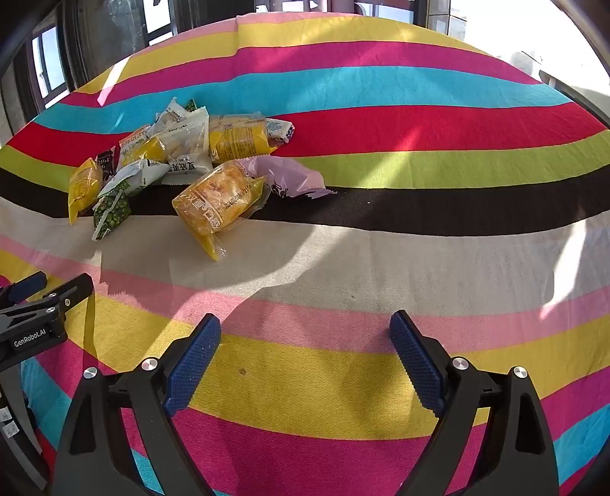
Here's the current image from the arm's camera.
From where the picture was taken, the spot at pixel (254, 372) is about 10.4 centimeters away.
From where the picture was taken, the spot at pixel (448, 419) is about 4.5 centimeters away.
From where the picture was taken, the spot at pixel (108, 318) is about 11.7 centimeters away.
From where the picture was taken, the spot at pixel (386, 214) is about 16.4 centimeters away.
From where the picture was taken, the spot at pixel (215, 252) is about 14.6 centimeters away.
